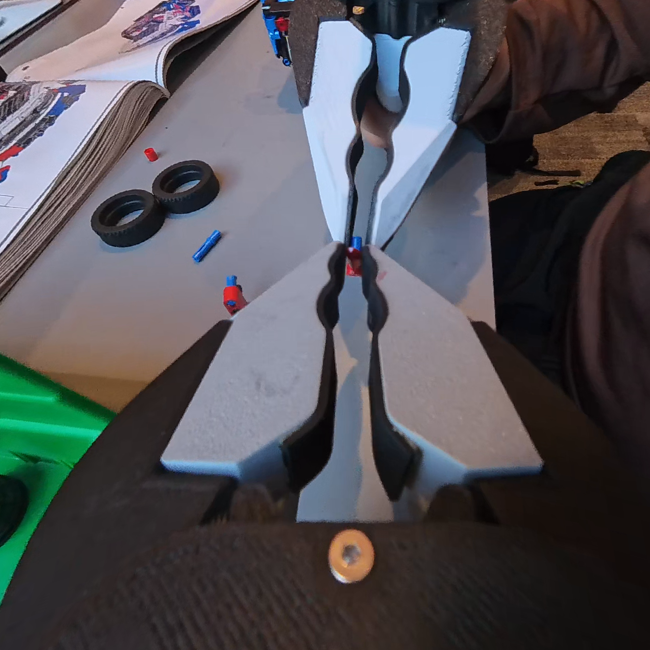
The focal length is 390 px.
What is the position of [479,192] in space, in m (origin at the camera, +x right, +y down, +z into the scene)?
(0.099, -0.086, 0.232)

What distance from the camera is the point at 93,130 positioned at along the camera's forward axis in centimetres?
29.9

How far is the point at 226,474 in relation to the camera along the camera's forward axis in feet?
0.222

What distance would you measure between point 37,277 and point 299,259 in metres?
0.172

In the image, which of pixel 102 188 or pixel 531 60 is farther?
pixel 102 188

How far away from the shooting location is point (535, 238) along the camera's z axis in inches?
12.48

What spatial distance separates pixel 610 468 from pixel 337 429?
123mm

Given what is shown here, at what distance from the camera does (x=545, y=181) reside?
1.096 m

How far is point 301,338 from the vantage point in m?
0.092

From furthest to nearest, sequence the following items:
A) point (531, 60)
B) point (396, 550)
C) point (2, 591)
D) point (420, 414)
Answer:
1. point (531, 60)
2. point (2, 591)
3. point (420, 414)
4. point (396, 550)

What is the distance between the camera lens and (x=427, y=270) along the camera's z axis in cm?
21.0

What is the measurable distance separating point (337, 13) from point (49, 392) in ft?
0.585

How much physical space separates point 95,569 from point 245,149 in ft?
0.977

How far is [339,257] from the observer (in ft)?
0.395

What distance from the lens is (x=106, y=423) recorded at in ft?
0.429

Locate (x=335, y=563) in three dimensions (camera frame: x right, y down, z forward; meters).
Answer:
(0.002, 0.030, 0.055)

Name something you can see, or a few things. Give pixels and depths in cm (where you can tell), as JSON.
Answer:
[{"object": "desk", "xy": [418, 211]}, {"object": "loose blue pin", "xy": [206, 246], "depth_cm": 24.4}, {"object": "open instruction book", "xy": [17, 162], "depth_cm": 29.9}, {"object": "tiny red bush", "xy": [150, 154], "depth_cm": 30.6}, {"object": "small red connector", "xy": [353, 266]}]

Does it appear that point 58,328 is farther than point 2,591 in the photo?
Yes
